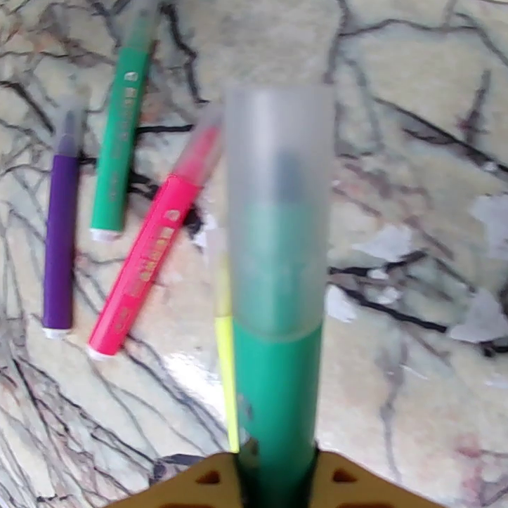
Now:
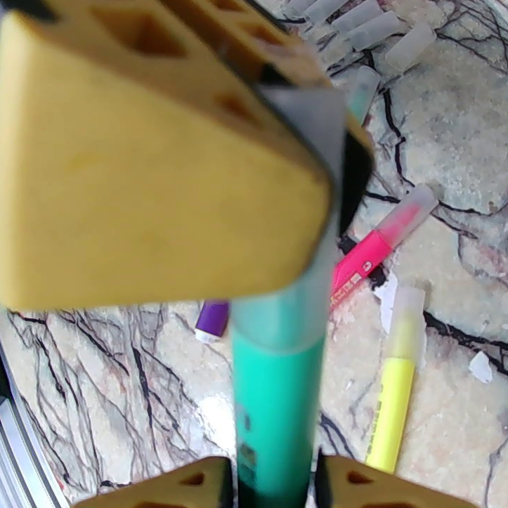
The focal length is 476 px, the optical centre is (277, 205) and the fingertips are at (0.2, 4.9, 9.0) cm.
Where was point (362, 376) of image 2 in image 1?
[207, 341]
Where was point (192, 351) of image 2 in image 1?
[54, 349]
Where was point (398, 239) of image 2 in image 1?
[203, 172]
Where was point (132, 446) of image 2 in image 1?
[43, 458]
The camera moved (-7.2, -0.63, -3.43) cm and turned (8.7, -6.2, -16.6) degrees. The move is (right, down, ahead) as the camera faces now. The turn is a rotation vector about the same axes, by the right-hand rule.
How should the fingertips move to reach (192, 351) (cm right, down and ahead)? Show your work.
In image 1: (54, 349)
Lens distortion: too large to triangulate
Depth ≈ 26.9 cm
Right of the camera ≈ -5.1 cm
Down from the camera ≈ 8.7 cm
Offset = (right, down, depth) − fingertips = (-5.1, 8.7, 26.9) − (0.2, 4.9, 9.0) = (-5.3, 3.8, 17.9) cm
Would the fingertips close on that exact spot? no
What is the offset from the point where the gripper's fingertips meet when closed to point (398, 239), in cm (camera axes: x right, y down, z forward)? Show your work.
In image 1: (203, 172)
Lens distortion: small
Corrected for the turn = (203, 172) rotated by (-8.7, 6.2, 16.6) degrees = (257, 231)
Disparity in x = 257 − 398 = -141 px
Pixels from centre = 257 − 277 = -20 px
Depth = (focal length × move right − pixels from centre × move ahead) / disparity = (476 × (-7.2) − (-20) × (-3.43)) / (-141) = (-3427.2 − 68.6) / (-141) = -3495.8 / (-141) = 24.8 cm
Right of the camera ≈ 6.5 cm
Down from the camera ≈ 1.9 cm
Offset = (right, down, depth) − fingertips = (6.5, 1.9, 24.8) − (0.2, 4.9, 9.0) = (6.3, -3.0, 15.8) cm
Would the fingertips close on that exact spot? no
